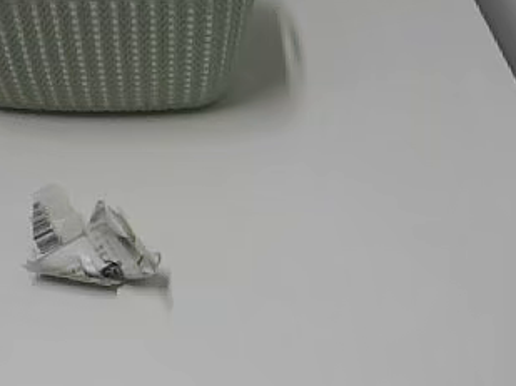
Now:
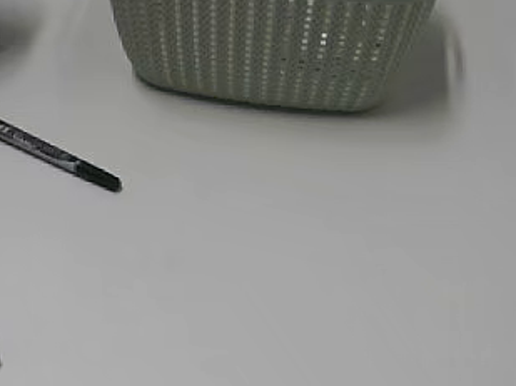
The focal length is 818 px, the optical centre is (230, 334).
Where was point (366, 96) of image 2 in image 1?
[207, 90]
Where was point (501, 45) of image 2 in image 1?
[334, 24]
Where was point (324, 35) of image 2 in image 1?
[153, 36]
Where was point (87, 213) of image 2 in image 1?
out of view
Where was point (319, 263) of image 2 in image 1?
[183, 261]
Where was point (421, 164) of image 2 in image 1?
[271, 150]
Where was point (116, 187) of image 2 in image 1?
out of view
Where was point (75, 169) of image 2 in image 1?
out of view
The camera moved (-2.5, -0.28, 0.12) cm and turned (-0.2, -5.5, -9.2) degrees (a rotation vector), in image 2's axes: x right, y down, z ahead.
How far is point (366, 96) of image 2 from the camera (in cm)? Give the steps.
Same point in image 1: (207, 90)
Lens distortion: small
Corrected for the turn = (207, 90) rotated by (0.2, 5.5, 9.2) degrees = (325, 92)
Disparity in x = 325 − 366 = -41 px
Pixels from centre = 325 − 230 = 95 px
Depth = (focal length × move right − pixels from centre × move ahead) / disparity = (818 × (-2.5) − 95 × 0.12) / (-41) = (-2045 − 11.4) / (-41) = -2056.4 / (-41) = 50.2 cm
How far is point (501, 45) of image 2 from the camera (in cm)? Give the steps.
Same point in image 1: (334, 24)
Lens distortion: small
Corrected for the turn = (334, 24) rotated by (0.2, 5.5, 9.2) degrees = (465, 42)
Disparity in x = 465 − 501 = -36 px
Pixels from centre = 465 − 230 = 235 px
Depth = (focal length × move right − pixels from centre × move ahead) / disparity = (818 × (-2.5) − 235 × 0.12) / (-36) = (-2045 − 28.2) / (-36) = -2073.2 / (-36) = 57.6 cm
